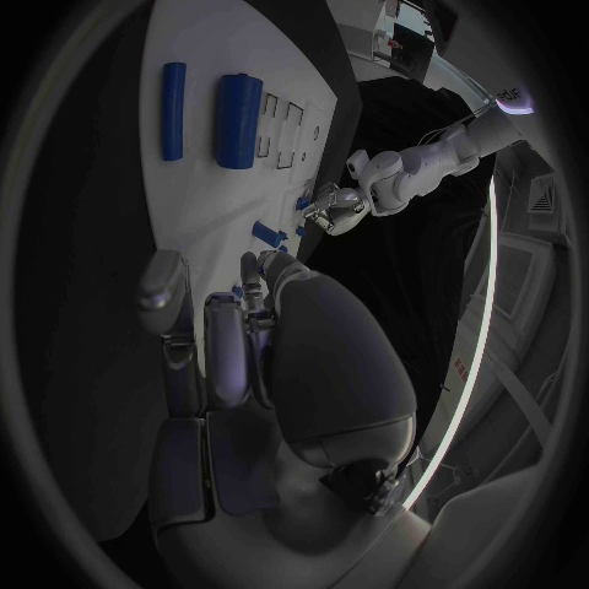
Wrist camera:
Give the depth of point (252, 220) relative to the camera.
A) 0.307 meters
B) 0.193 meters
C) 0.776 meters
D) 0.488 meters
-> B)
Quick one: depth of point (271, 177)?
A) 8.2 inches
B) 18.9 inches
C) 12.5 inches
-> A)
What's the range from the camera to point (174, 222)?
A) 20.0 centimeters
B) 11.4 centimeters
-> B)
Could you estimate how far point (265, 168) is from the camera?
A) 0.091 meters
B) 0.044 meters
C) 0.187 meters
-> C)
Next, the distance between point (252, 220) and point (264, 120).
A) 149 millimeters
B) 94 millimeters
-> B)
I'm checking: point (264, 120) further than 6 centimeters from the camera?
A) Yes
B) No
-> A)
